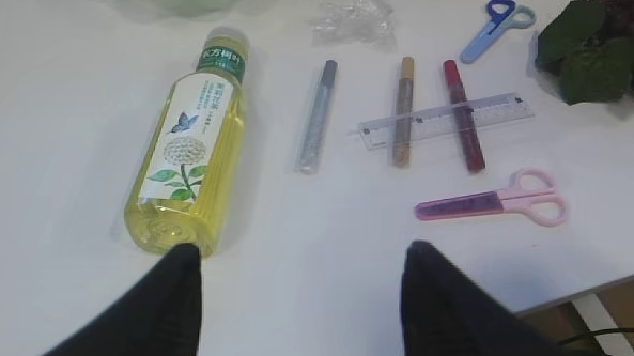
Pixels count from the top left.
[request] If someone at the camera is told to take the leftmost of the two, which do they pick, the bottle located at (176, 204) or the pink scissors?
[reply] the bottle
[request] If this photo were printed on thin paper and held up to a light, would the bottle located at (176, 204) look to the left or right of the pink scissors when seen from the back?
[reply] right
